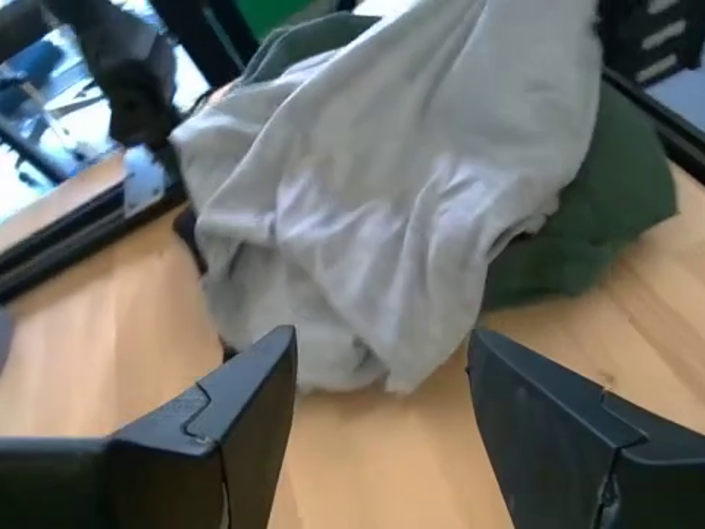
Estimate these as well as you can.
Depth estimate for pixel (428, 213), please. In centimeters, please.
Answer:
27.6
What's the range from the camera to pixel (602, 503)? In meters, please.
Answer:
0.061
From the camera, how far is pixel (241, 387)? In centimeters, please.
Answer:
7.4
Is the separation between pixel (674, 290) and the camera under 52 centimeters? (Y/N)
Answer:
Y.
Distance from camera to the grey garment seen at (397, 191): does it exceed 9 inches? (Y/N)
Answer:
Y.
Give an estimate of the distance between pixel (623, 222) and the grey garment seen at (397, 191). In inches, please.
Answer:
5.3
